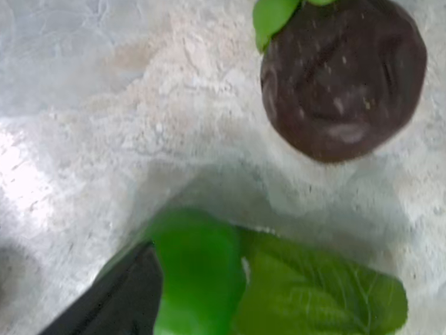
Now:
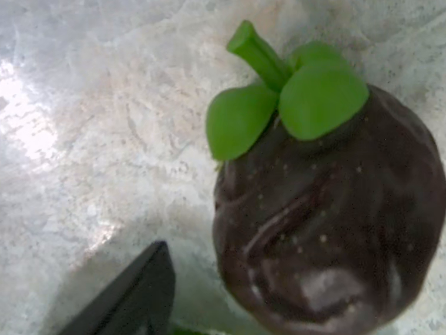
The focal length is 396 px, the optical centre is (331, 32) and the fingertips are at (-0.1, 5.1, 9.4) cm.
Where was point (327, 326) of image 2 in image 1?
[355, 130]
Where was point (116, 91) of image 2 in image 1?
[175, 28]
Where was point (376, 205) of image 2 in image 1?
[377, 37]
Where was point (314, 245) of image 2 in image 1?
[339, 66]
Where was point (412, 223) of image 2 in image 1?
[402, 52]
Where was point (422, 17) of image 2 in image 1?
out of view
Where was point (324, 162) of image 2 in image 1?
[339, 15]
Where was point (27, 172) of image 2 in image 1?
[109, 98]
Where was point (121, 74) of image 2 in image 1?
[178, 15]
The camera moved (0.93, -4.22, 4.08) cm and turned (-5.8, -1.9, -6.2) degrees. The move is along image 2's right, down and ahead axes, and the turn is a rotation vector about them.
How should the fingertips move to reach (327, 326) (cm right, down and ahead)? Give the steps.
Match in image 1: (355, 130)
Lens distortion: small
With the camera's turn undone = (355, 130) rotated by (5.8, 1.9, 6.2) degrees = (359, 91)
Parallax in y = 91 − 326 = -235 px
Pixels from centre = 91 − 32 = 59 px
Depth = (focal length × move down − pixels from centre × move ahead) / parallax = (396 × (-4.22) − 59 × 4.08) / (-235) = (-1671.12 − 240.72) / (-235) = -1911.84 / (-235) = 8.1 cm
Right of the camera ≈ -0.1 cm
Down from the camera ≈ 5.6 cm
Offset = (right, down, depth) − fingertips = (-0.1, 5.6, 8.1) − (-0.1, 5.1, 9.4) = (0.0, 0.5, -1.3) cm
Would closing now pinch that exact spot? yes
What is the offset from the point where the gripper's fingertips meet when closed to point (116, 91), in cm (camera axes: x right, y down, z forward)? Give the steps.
Match in image 1: (175, 28)
Lens distortion: small
With the camera's turn undone = (175, 28) rotated by (5.8, 1.9, 6.2) degrees = (192, -28)
Parallax in y = -28 − 91 = -119 px
Pixels from centre = -28 − 32 = -60 px
Depth = (focal length × move down − pixels from centre × move ahead) / parallax = (396 × (-4.22) − (-60) × 4.08) / (-119) = (-1671.12 − (-244.8)) / (-119) = -1426.32 / (-119) = 12.0 cm
Right of the camera ≈ -6.6 cm
Down from the camera ≈ 1.6 cm
Offset = (right, down, depth) − fingertips = (-6.6, 1.6, 12.0) − (-0.1, 5.1, 9.4) = (-6.5, -3.5, 2.6) cm
Would closing now pinch that exact spot? no
